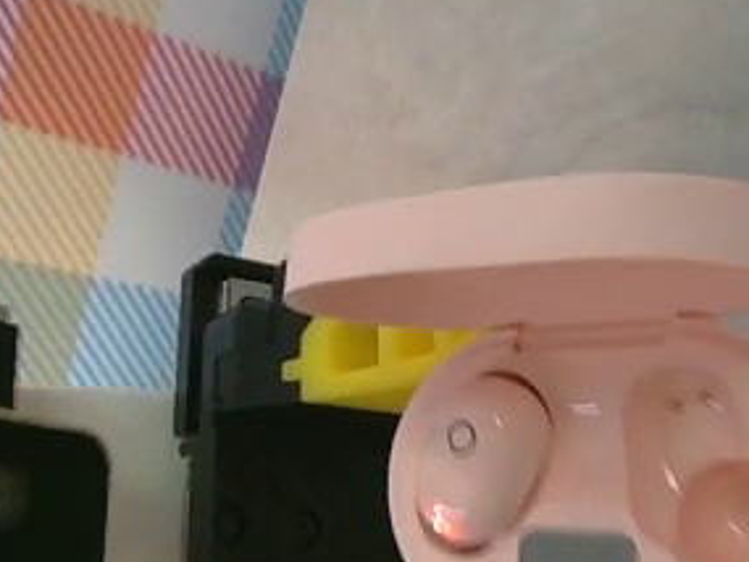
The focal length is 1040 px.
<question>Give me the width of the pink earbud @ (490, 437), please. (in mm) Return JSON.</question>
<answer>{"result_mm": 16}</answer>
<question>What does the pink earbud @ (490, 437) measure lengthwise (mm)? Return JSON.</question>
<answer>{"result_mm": 23}</answer>
